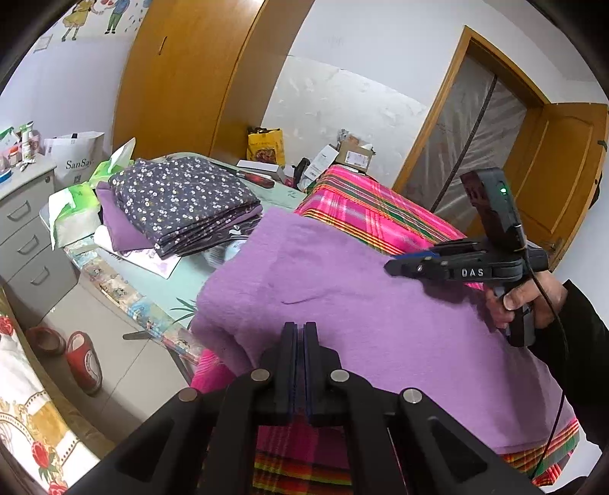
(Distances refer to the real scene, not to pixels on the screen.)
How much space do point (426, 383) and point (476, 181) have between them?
18.2 cm

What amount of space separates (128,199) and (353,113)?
4.410ft

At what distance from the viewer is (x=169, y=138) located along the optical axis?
85.4cm

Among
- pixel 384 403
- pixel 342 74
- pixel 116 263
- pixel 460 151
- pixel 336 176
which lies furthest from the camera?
pixel 460 151

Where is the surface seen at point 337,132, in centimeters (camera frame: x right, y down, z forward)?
(21.6, -82.6, 125.3)

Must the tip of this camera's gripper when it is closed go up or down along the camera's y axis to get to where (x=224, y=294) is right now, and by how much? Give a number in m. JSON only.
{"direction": "up", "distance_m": 0.020}

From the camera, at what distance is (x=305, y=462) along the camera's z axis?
0.087 meters

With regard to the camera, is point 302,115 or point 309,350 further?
point 302,115

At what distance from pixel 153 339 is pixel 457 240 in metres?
0.948

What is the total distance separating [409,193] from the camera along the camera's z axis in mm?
1604

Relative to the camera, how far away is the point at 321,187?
40.2 centimetres

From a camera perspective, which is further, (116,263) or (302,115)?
(302,115)

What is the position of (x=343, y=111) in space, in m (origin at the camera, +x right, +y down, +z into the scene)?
(0.250, -0.943, 1.170)

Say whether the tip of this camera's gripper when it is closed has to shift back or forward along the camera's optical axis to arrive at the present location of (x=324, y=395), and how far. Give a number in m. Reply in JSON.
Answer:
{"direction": "back", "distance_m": 0.060}

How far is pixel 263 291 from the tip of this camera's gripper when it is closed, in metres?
0.031

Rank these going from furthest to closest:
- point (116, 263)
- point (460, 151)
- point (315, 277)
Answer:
point (460, 151) → point (116, 263) → point (315, 277)

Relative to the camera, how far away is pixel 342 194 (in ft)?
1.334

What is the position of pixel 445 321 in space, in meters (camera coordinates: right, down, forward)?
(0.135, 0.051, 0.185)

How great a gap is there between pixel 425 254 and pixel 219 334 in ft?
0.692

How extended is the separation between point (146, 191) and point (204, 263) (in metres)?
0.157

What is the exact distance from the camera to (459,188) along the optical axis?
1.472 m

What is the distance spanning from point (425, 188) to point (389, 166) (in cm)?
47.5

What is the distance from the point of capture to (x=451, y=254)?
0.772ft

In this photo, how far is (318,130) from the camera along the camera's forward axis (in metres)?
1.268

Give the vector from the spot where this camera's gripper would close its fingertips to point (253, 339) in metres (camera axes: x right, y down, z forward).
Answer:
(-0.024, 0.002, -0.017)

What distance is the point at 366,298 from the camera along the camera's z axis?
170 millimetres

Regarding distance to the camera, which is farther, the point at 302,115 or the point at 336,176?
the point at 302,115
